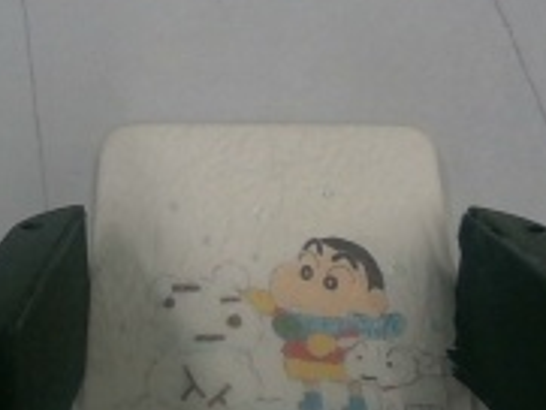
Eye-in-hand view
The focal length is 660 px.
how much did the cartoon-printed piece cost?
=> I can't tell its price from the photo.
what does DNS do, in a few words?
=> Translates domain names into IP addresses
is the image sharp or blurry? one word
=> Blurry
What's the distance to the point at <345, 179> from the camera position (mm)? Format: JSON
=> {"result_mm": 96}
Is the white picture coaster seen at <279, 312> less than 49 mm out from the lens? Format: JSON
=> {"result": false}
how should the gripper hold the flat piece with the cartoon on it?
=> Gently, by its opposite edges
